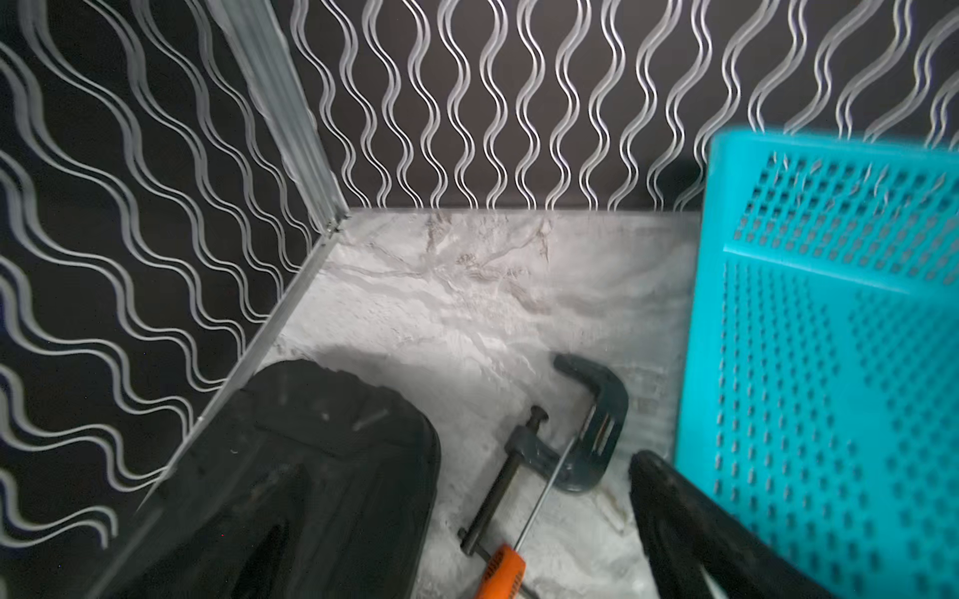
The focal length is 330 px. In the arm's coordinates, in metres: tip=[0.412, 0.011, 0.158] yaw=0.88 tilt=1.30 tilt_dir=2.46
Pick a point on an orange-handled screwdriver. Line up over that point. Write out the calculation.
Orange-handled screwdriver: at (501, 570)
Spot straight below the gripper: (489, 566)
Gap right in the picture ≈ 0.007 m
Gap up in the picture ≈ -0.002 m
Picture right, in the arm's axes = (cos(yaw), sin(yaw)) = (cos(0.88), sin(0.88)) = (0.637, 0.771)
Picture up, in the arm's axes = (-sin(yaw), cos(yaw)) = (-0.771, 0.637)
Move = gap right · picture right + gap up · picture up = 0.007 · (0.637, 0.771) + (-0.002) · (-0.771, 0.637) = (0.006, 0.004) m
Target = tip + move = (0.412, 0.011) + (0.006, 0.004) = (0.418, 0.015) m
Length of the move = √(0.006² + 0.004²) = 0.007 m
Already lined up (within 0.02 m)? 0.007 < 0.02, so yes
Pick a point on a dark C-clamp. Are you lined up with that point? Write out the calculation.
Dark C-clamp: at (587, 430)
Spot straight below the gripper: (489, 566)
Gap right in the picture ≈ 0.070 m
Gap up in the picture ≈ 0.069 m
Picture right, in the arm's axes = (cos(yaw), sin(yaw)) = (cos(0.88), sin(0.88)) = (0.637, 0.771)
Picture up, in the arm's axes = (-sin(yaw), cos(yaw)) = (-0.771, 0.637)
Move = gap right · picture right + gap up · picture up = 0.070 · (0.637, 0.771) + 0.069 · (-0.771, 0.637) = (-0.009, 0.098) m
Target = tip + move = (0.412, 0.011) + (-0.009, 0.098) = (0.403, 0.109) m
Length of the move = √((-0.009)² + 0.098²) = 0.098 m
Lined up (within 0.02 m)? 0.098 ≥ 0.02, so no
